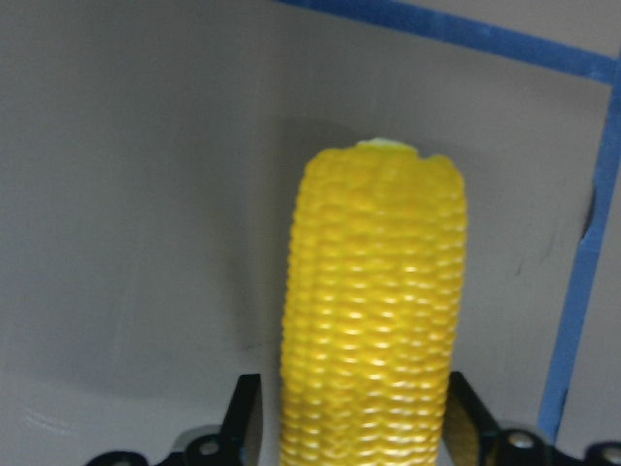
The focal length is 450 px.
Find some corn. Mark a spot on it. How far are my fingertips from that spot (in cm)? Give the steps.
Where the fingertips would meet: pixel (347, 395), depth ≈ 16.0 cm
Corn: pixel (378, 233), depth ≈ 11.6 cm
Ahead = object depth - fingertip depth = 11.6 - 16.0 = -4.4 cm
Right of the fingertips ≈ 0.5 cm
Down from the fingertips ≈ -5.8 cm
Straight-line distance = sqrt(ahead^2 + right^2 + down^2) = sqrt((-4.4)^2 + 0.5^2 + (-5.8)^2) = 7.3 cm
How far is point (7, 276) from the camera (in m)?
0.148
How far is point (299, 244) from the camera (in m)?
0.125
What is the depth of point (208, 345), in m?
0.157
